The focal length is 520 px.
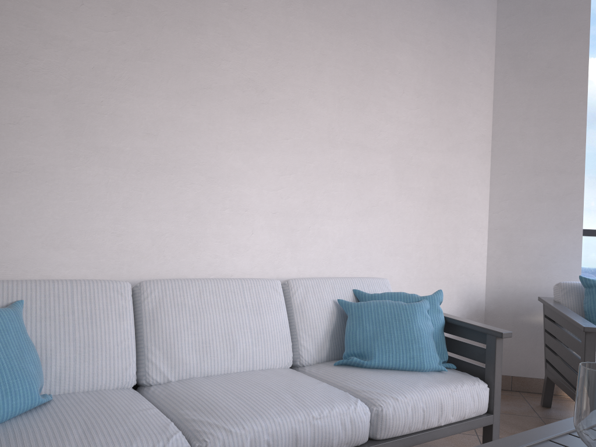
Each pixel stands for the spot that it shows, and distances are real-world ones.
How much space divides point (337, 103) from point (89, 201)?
1.36 m

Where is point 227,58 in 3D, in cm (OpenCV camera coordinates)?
(-32, -76, 237)

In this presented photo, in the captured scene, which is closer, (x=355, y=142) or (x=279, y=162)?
(x=279, y=162)

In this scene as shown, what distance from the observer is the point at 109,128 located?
2071 mm

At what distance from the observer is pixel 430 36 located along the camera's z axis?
314 cm

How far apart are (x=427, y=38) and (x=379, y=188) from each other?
1.00 meters

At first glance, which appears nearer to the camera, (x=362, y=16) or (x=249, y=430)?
(x=249, y=430)

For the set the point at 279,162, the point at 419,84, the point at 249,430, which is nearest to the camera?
the point at 249,430

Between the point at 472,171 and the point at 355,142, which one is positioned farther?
the point at 472,171

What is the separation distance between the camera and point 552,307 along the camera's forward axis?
9.61 ft

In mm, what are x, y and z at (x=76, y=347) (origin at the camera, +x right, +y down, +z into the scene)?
(-745, 418, 1735)

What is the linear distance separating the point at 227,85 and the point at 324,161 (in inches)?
25.2

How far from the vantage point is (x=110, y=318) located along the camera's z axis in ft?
6.04

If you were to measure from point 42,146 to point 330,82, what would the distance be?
56.6 inches

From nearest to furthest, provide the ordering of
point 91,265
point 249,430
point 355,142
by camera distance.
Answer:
point 249,430
point 91,265
point 355,142

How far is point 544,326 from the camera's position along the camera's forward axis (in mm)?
3130

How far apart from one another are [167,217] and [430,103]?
1793mm

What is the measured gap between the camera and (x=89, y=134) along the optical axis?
6.66 ft

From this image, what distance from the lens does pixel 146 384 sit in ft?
6.14

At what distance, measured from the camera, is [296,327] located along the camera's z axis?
2.28 meters

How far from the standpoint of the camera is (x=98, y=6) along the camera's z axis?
2044 mm

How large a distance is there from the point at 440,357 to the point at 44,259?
1691mm

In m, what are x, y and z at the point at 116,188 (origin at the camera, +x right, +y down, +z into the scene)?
(-0.73, -0.14, 2.09)
